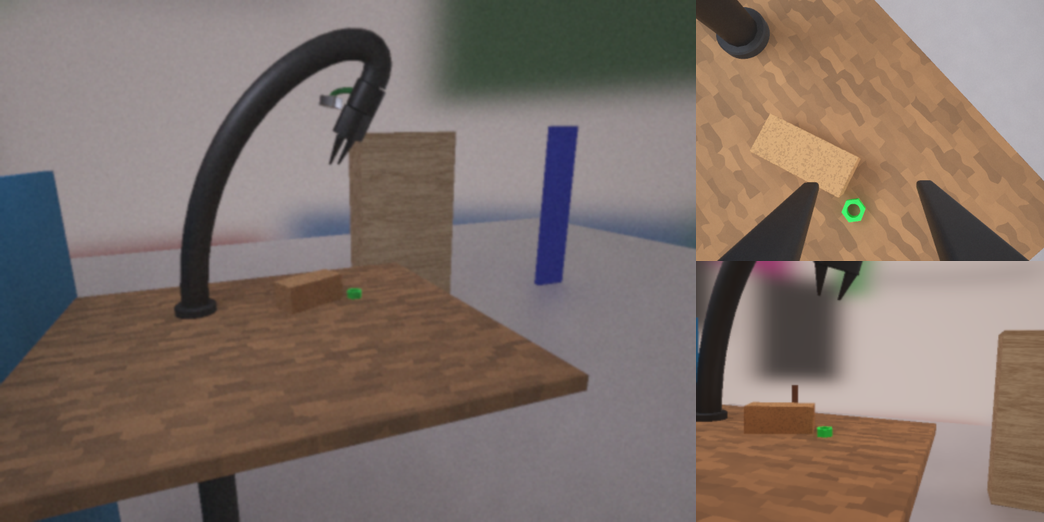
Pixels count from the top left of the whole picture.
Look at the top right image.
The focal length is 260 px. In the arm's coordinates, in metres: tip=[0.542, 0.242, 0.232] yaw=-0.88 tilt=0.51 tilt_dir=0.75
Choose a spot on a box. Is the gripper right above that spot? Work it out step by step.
Box: pixel (805, 155)
Spot straight below the gripper: (873, 174)
Gap right in the picture ≈ -0.094 m
Gap up in the picture ≈ 0.029 m
Picture right, in the arm's axes = (cos(yaw), sin(yaw)) = (cos(-0.88), sin(-0.88)) = (0.637, -0.771)
Picture up, in the arm's axes = (-sin(yaw), cos(yaw)) = (0.771, 0.637)
Move = gap right * picture right + gap up * picture up = -0.094 * (0.637, -0.771) + 0.029 * (0.771, 0.637) = (-0.038, 0.091) m
Goal = tip + move = (0.542, 0.242) + (-0.038, 0.091) = (0.504, 0.333) m
Length of the move = sqrt((-0.038)^2 + 0.091^2) = 0.099 m
Lined up (within 0.02 m)? 0.099 >= 0.02, so no
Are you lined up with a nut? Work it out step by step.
Nut: pixel (848, 215)
Spot straight below the gripper: (873, 174)
Gap right in the picture ≈ -0.039 m
Gap up in the picture ≈ -0.061 m
Picture right, in the arm's axes = (cos(yaw), sin(yaw)) = (cos(-0.88), sin(-0.88)) = (0.637, -0.771)
Picture up, in the arm's axes = (-sin(yaw), cos(yaw)) = (0.771, 0.637)
Move = gap right * picture right + gap up * picture up = -0.039 * (0.637, -0.771) + (-0.061) * (0.771, 0.637) = (-0.072, -0.009) m
Goal = tip + move = (0.542, 0.242) + (-0.072, -0.009) = (0.470, 0.233) m
Length of the move = sqrt((-0.072)^2 + (-0.009)^2) = 0.073 m
Lined up (within 0.02 m)? 0.073 >= 0.02, so no
